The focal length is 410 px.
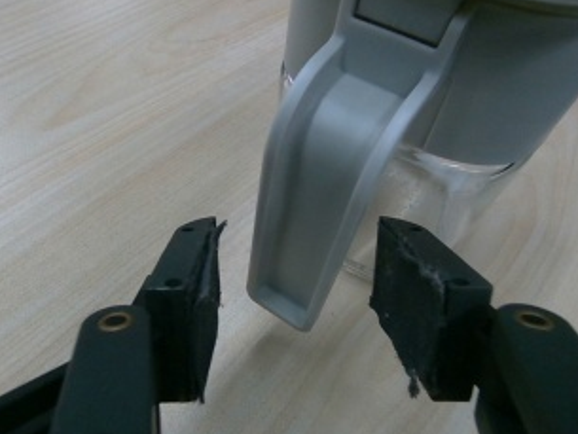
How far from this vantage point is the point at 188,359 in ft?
0.25

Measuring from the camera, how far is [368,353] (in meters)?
0.14

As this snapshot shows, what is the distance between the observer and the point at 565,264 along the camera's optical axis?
17.0cm

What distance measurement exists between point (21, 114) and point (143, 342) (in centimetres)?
17.4

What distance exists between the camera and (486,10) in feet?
0.25

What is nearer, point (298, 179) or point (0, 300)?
point (298, 179)

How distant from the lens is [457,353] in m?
0.07

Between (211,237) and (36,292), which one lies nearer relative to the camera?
(211,237)

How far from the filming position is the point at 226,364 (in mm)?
132

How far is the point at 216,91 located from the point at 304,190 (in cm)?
13.8

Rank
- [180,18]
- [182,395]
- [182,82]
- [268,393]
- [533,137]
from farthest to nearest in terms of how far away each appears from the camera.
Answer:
1. [180,18]
2. [182,82]
3. [268,393]
4. [533,137]
5. [182,395]

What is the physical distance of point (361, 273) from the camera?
15.5 cm

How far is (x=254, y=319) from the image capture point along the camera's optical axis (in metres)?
0.14

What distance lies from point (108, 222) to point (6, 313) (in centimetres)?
4.7

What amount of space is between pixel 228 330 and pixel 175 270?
0.07m

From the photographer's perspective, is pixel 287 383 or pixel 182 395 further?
pixel 287 383

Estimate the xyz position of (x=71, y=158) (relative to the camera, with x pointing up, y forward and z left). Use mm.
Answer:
(26, 175, 96)

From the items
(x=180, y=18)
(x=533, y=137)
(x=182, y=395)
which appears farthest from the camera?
(x=180, y=18)

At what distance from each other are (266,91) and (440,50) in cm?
14.6

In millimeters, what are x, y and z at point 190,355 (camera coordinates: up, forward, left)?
(-26, 76, 18)

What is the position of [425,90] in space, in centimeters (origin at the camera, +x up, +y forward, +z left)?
(2.4, 8.1, -2.6)

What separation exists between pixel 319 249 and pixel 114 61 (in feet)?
0.59

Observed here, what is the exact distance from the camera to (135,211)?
16.3cm
